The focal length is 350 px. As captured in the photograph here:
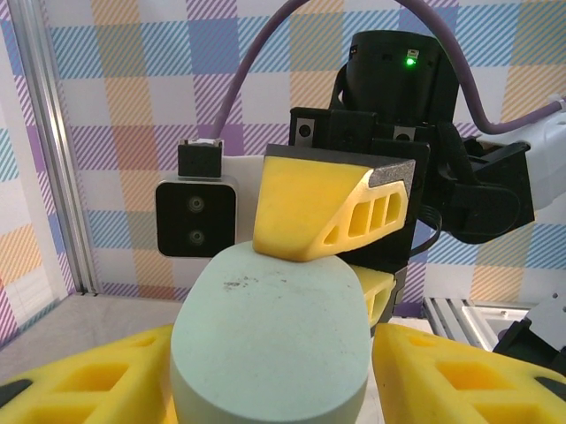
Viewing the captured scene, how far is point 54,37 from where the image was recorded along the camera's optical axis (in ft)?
2.087

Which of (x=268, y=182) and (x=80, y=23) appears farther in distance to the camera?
(x=80, y=23)

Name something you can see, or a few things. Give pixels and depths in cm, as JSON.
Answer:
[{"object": "pale green charging case", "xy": [270, 336], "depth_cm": 6.6}]

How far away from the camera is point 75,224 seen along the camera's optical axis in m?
0.730

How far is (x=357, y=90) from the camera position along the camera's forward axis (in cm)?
21.5

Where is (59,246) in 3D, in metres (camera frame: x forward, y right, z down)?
(0.730, -0.463, 0.072)

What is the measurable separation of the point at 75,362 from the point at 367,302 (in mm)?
91

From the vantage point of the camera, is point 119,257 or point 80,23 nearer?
point 80,23

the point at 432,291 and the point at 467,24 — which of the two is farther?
the point at 432,291

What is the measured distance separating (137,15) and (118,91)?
138 mm

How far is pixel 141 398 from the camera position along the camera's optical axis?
6.2 centimetres

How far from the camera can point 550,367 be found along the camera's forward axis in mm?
317

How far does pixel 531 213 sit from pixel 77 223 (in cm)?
77.9

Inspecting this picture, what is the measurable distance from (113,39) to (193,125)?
0.207 metres

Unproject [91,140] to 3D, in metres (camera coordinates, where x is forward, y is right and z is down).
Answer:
(0.692, -0.374, -0.145)

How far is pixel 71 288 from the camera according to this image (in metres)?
0.765

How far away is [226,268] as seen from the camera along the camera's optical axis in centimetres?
8.3

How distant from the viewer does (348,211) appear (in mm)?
95
